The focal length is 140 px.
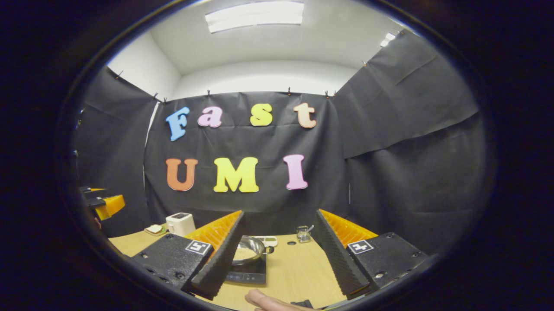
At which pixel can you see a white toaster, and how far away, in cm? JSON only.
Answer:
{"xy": [180, 223], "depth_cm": 61.8}

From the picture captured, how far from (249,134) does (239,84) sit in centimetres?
106.9

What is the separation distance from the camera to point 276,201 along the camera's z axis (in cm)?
101.6

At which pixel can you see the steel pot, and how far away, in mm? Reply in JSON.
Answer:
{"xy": [248, 249], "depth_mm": 492}

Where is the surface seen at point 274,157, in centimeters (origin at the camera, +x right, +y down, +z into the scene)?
(-2.4, -1.5, 110.5)

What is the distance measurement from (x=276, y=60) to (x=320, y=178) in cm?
231.4

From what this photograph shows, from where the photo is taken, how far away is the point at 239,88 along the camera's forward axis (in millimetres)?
1386

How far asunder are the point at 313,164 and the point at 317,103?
2.366ft

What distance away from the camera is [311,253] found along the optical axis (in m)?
0.539

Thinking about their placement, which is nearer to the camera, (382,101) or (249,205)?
(382,101)

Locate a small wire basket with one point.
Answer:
(303,233)

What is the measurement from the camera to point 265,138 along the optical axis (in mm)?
1151

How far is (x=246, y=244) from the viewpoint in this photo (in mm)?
521

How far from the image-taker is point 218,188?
1.017m

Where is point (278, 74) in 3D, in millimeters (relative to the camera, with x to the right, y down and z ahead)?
(19, -1398, 1689)

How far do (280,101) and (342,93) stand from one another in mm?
619

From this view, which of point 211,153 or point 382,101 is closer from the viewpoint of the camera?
point 382,101

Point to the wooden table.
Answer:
[299,268]

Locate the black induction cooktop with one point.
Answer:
(247, 273)

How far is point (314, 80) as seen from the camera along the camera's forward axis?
5.512ft

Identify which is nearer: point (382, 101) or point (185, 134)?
point (382, 101)

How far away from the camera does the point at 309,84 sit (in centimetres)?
162.0
